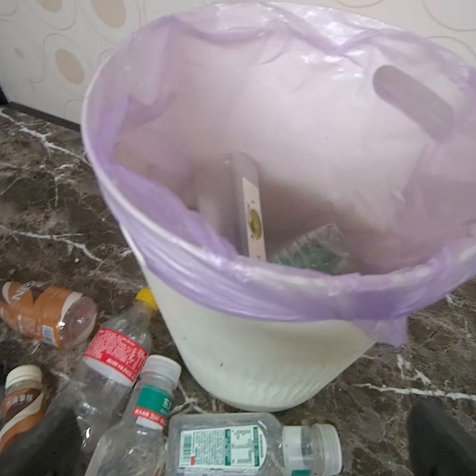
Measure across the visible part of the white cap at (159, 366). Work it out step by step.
True size ≈ 3.8 cm
Edge pixels: (144, 363), (180, 371)
Size in the image = √((180 - 144)² + (371 - 363)²) = 37 px
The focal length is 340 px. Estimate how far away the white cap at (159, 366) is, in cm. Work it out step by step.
Depth = focal length × true size / size in the image = 340 × 3.8 / 37 = 34.9 cm
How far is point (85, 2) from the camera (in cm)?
50.3
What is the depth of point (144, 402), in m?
0.329
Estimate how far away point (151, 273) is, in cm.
19.3
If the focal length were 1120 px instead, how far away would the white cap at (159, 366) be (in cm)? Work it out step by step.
Depth = focal length × true size / size in the image = 1120 × 3.8 / 37 = 115.0 cm
